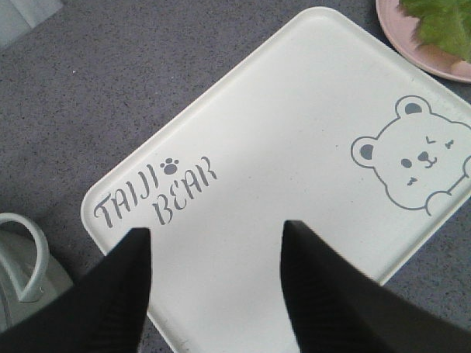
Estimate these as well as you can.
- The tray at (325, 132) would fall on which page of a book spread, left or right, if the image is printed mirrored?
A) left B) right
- A)
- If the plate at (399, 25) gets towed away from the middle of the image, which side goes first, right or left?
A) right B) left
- A)
